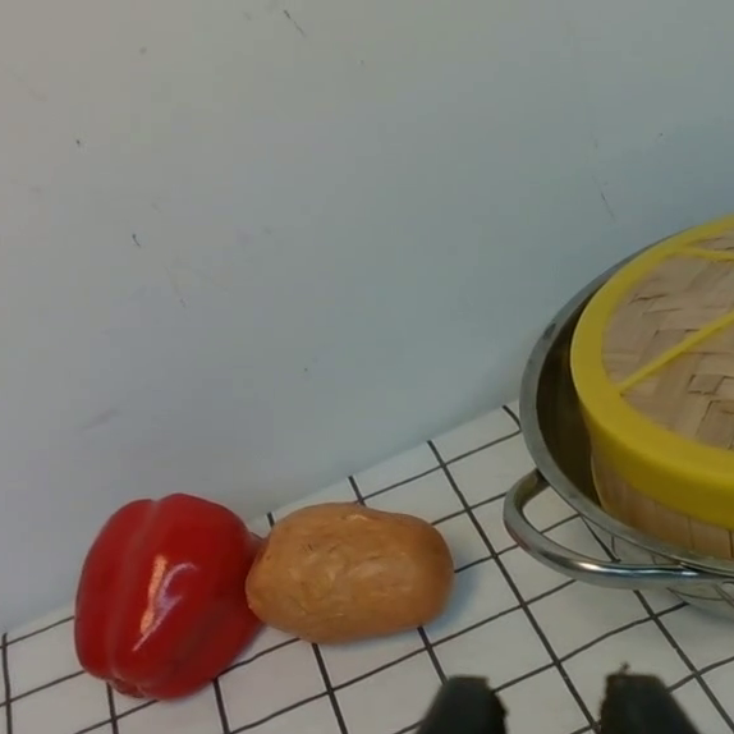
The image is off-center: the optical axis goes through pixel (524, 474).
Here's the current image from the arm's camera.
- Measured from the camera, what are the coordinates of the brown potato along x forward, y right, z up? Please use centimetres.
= [49.2, -7.4, -4.1]
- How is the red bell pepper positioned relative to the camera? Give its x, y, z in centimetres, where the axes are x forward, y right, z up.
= [49.7, -15.3, -6.5]
